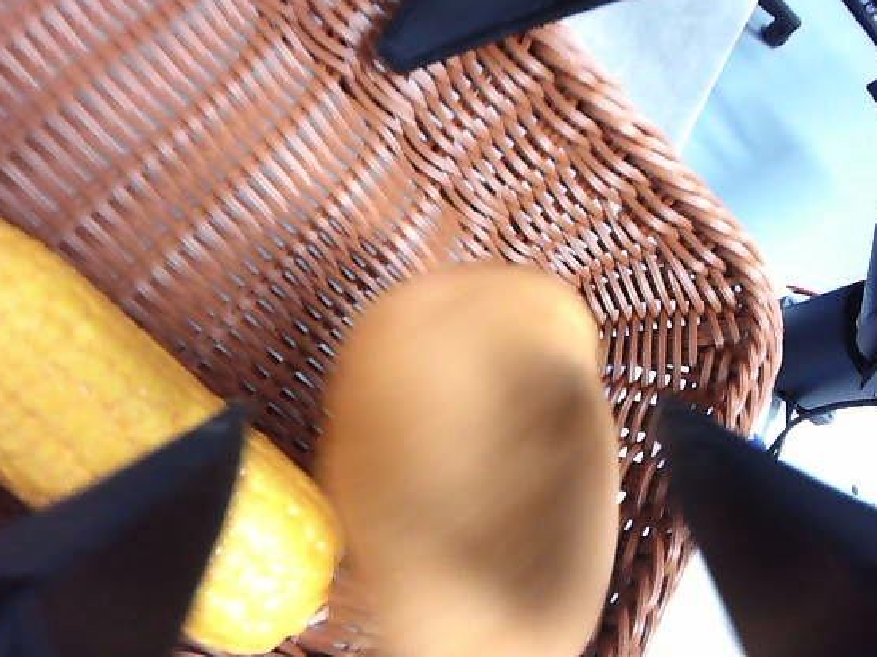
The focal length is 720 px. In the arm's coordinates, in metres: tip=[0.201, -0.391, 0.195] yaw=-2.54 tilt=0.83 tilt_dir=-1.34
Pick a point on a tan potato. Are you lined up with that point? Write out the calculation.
Tan potato: pixel (475, 465)
Spot straight below the gripper: (377, 462)
Error right in the picture: about 0.020 m
Error up in the picture: about -0.001 m
Picture right, in the arm's axes = (cos(yaw), sin(yaw)) = (cos(-2.54), sin(-2.54)) = (-0.824, -0.566)
Picture up, in the arm's axes = (-sin(yaw), cos(yaw)) = (0.566, -0.824)
Move = error right * picture right + error up * picture up = 0.020 * (-0.824, -0.566) + (-0.001) * (0.566, -0.824) = (-0.017, -0.010) m
Goal = tip + move = (0.201, -0.391) + (-0.017, -0.010) = (0.184, -0.401) m
Distance to move = sqrt((-0.017)^2 + (-0.010)^2) = 0.01972 m
Lined up (within 0.02 m)? 0.01972 < 0.02, so yes
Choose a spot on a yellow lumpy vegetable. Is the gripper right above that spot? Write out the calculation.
Yellow lumpy vegetable: pixel (75, 387)
Spot straight below the gripper: (377, 462)
Error right in the picture: about -0.070 m
Error up in the picture: about 0.016 m
Picture right, in the arm's axes = (cos(yaw), sin(yaw)) = (cos(-2.54), sin(-2.54)) = (-0.824, -0.566)
Picture up, in the arm's axes = (-sin(yaw), cos(yaw)) = (0.566, -0.824)
Move = error right * picture right + error up * picture up = -0.070 * (-0.824, -0.566) + 0.016 * (0.566, -0.824) = (0.067, 0.026) m
Goal = tip + move = (0.201, -0.391) + (0.067, 0.026) = (0.268, -0.365) m
Distance to move = sqrt(0.067^2 + 0.026^2) = 0.072 m
Lined up (within 0.02 m)? 0.072 >= 0.02, so no
